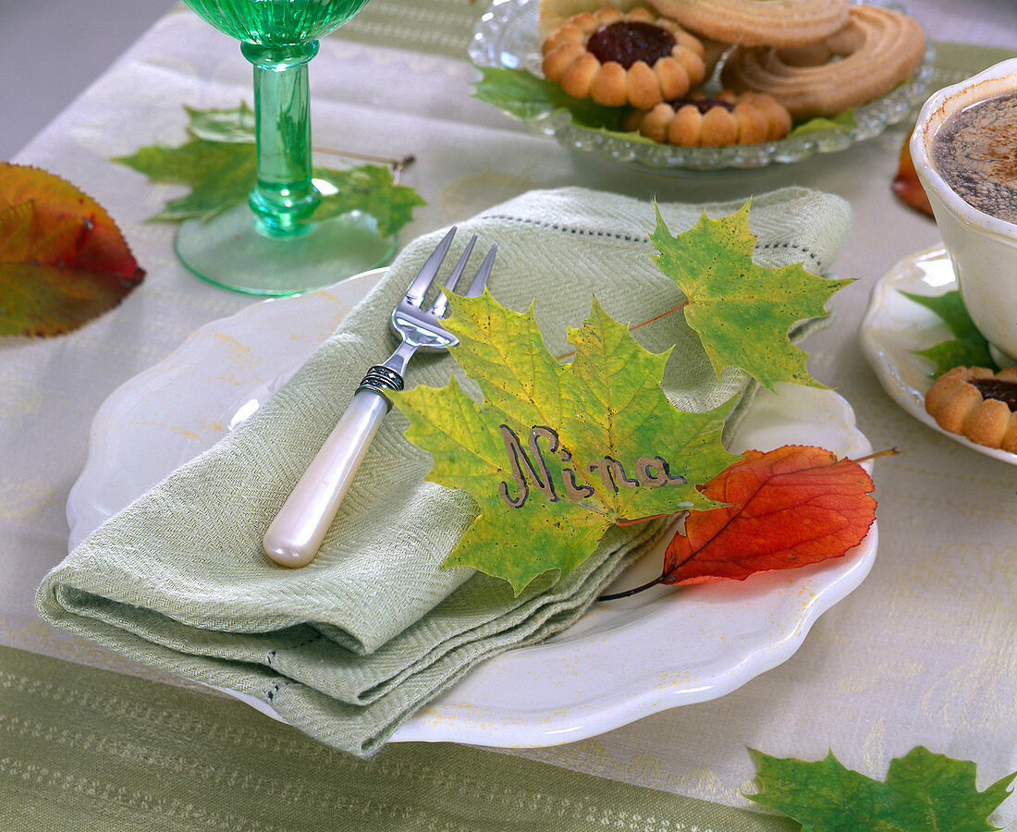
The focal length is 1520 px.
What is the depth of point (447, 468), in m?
0.37
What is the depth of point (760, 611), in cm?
37.6
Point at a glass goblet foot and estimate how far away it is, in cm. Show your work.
Position in the image: (280, 255)
Edges: (178, 253), (394, 251)
Size in the image = √((394 - 178)² + (253 - 251)²) = 216 px
Physical size ≈ 7.6 cm
Depth = focal length × physical size / size in the image = 1520 × 7.6 / 216 = 53.5 cm
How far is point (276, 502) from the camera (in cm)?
39.4
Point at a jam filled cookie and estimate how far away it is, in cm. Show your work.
Position in the image: (713, 120)
Edges: (626, 124), (790, 118)
Size in the image = √((790 - 626)² + (124 - 118)²) = 164 px
Physical size ≈ 5.8 cm
Depth = focal length × physical size / size in the image = 1520 × 5.8 / 164 = 53.8 cm
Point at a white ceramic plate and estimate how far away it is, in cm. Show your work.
Position in the image: (512, 680)
Edges: (110, 399), (793, 650)
Size in the image = √((793 - 110)² + (650 - 399)²) = 728 px
Physical size ≈ 18.2 cm
Depth = focal length × physical size / size in the image = 1520 × 18.2 / 728 = 38.0 cm
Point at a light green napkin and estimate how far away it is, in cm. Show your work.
Position in the image: (392, 518)
Edges: (153, 665), (801, 189)
Size in the image = √((801 - 153)² + (665 - 189)²) = 804 px
Physical size ≈ 20.0 cm
Depth = focal length × physical size / size in the image = 1520 × 20.0 / 804 = 37.8 cm
